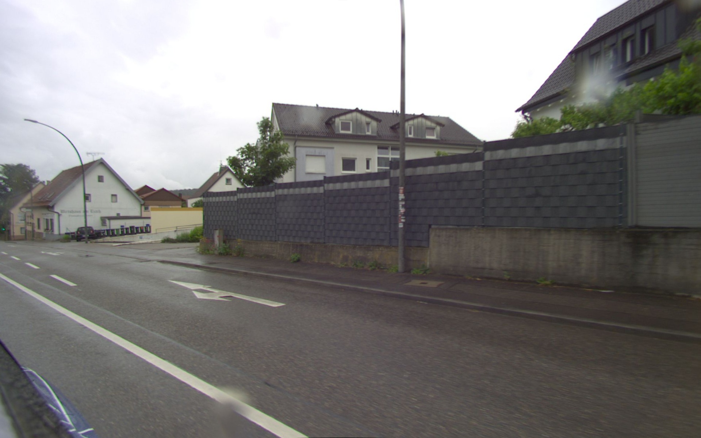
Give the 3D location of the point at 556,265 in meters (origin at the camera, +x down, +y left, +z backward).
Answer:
(0.90, -4.06, -6.98)

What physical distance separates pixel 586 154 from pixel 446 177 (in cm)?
280

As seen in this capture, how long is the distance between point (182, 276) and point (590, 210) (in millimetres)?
10799

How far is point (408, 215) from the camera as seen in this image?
9325 mm

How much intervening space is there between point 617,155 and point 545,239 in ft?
6.14

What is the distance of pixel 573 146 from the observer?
686 cm

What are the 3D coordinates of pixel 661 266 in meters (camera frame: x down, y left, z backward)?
(0.79, -5.18, -5.97)

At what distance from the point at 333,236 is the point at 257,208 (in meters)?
4.13

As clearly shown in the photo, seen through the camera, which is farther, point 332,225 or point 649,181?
point 332,225

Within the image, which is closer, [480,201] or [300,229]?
[480,201]

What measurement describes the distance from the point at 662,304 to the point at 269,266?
9561mm

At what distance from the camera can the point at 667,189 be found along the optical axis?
6.04 meters

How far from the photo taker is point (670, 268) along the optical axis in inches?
234

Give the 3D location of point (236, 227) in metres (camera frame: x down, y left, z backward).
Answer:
(0.40, 4.45, -14.86)

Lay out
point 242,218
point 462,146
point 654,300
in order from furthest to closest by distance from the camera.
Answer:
point 462,146 → point 242,218 → point 654,300

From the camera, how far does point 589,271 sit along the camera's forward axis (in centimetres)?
663

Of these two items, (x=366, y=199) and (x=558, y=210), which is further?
(x=366, y=199)

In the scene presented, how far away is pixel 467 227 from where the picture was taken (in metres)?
8.32

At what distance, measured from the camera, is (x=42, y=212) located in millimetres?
50354

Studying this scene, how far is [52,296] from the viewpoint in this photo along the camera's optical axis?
784cm

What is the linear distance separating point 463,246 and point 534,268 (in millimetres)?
1517

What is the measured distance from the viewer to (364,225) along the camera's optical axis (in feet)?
33.9

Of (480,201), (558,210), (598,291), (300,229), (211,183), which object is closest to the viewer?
(598,291)
